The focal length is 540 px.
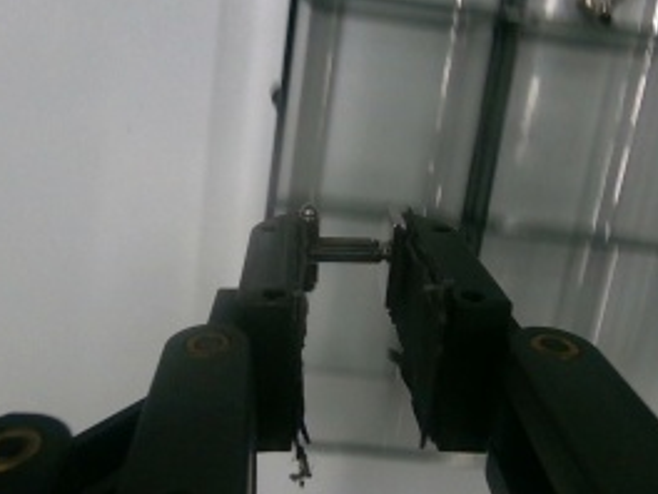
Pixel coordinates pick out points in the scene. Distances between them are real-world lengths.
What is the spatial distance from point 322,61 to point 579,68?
0.081 m

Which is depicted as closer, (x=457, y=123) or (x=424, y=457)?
(x=457, y=123)

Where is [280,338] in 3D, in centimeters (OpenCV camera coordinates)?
(-0.7, 1.3, 7.6)

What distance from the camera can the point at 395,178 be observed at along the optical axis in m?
0.177

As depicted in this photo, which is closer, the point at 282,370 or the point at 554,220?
the point at 282,370

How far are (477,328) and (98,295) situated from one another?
14.1cm

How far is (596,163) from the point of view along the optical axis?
182 mm

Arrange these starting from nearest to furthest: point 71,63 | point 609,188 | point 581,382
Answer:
1. point 581,382
2. point 71,63
3. point 609,188

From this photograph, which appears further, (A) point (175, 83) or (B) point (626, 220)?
(B) point (626, 220)

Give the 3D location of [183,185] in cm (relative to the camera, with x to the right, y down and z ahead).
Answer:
(-4.7, -2.0, 17.2)

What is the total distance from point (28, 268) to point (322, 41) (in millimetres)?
121

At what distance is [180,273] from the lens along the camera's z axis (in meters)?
0.178

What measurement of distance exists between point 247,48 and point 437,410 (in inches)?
4.97

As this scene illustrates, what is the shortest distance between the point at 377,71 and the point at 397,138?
0.072ft

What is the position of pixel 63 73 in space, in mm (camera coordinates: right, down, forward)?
(-82, -54, 161)

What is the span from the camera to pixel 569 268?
0.620ft

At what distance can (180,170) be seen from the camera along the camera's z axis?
17.1 centimetres

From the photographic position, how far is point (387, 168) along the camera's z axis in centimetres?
17.6

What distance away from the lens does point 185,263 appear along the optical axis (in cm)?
17.8

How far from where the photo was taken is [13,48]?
0.159m

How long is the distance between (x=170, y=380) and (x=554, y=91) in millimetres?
158

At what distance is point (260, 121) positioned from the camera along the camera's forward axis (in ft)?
0.556

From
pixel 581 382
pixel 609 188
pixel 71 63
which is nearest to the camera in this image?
pixel 581 382
